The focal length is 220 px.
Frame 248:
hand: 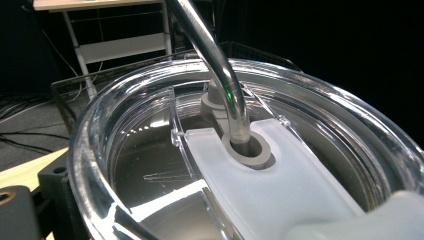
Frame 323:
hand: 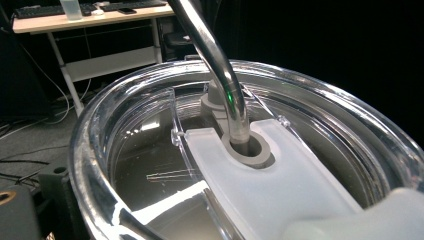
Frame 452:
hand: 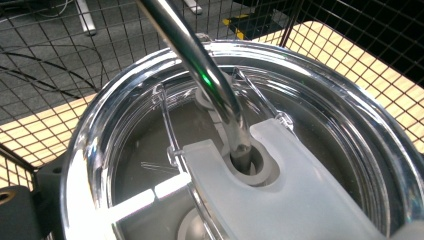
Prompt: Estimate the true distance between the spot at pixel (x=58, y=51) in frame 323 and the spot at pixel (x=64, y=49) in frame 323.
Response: ~5 cm.

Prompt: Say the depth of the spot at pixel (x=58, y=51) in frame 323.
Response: ~153 cm.

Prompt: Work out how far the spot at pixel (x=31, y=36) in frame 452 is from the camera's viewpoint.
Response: ~131 cm.

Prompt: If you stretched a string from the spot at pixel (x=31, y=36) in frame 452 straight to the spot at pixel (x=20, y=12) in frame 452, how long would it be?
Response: ~26 cm.

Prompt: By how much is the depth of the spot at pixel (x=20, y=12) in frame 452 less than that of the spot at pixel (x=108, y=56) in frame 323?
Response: 35 cm.

